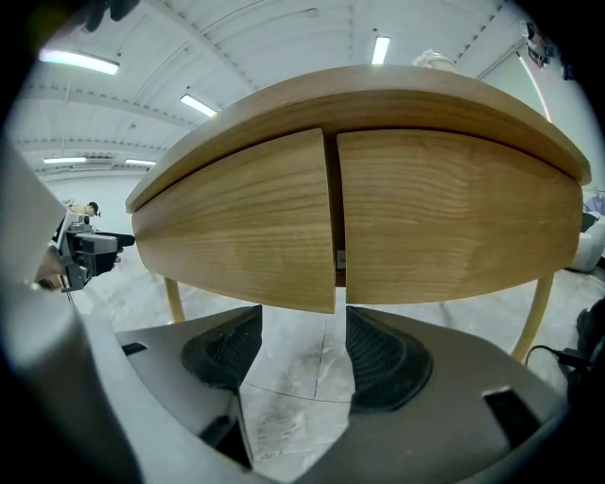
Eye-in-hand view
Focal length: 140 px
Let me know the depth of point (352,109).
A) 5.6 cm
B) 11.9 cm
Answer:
A
